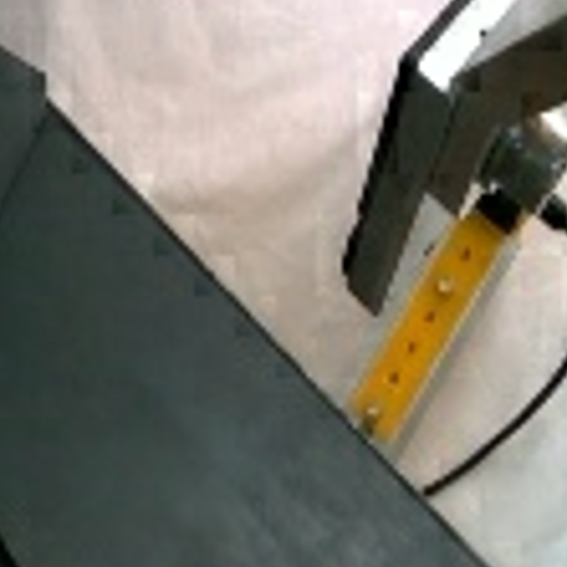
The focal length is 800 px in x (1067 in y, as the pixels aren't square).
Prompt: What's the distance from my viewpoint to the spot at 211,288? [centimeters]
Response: 55.7

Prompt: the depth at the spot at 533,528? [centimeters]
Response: 57.1

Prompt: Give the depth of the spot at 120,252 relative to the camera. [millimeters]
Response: 558

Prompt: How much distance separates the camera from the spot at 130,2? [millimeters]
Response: 711

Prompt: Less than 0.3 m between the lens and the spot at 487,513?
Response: Nope

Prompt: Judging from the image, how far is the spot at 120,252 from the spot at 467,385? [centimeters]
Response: 25.6

